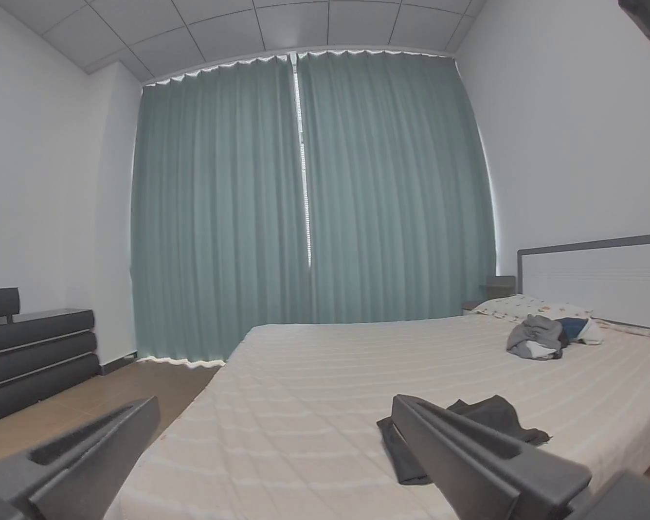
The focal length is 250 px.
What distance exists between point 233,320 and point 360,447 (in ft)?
5.773

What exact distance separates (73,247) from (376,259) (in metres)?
2.503

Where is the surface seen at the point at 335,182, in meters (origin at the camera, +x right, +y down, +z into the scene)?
(0.096, -0.637, 2.062)

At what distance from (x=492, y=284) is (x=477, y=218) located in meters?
0.579

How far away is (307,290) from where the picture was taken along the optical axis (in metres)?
2.002

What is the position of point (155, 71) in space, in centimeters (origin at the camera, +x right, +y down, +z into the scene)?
(-163.4, -202.2, 189.5)

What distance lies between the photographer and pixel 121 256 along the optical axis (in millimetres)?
1763

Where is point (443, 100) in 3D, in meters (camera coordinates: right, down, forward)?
(1.196, -1.520, 2.177)

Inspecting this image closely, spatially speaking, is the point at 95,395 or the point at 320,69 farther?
the point at 320,69

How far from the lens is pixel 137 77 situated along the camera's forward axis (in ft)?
6.146

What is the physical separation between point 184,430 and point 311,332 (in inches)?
41.66

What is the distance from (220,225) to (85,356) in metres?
1.531

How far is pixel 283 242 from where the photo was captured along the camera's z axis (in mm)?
2013

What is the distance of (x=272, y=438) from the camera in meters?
0.428

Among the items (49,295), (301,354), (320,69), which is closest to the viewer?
(301,354)

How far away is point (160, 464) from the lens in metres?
0.291

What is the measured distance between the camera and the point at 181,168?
199.1 centimetres

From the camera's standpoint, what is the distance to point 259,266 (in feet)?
6.536

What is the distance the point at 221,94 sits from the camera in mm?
2055

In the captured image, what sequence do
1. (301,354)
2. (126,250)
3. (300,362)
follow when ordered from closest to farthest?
(300,362)
(301,354)
(126,250)

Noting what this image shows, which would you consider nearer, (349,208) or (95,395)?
(95,395)

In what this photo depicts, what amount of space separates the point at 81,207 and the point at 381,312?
2.619 m

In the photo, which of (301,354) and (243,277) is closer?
(301,354)
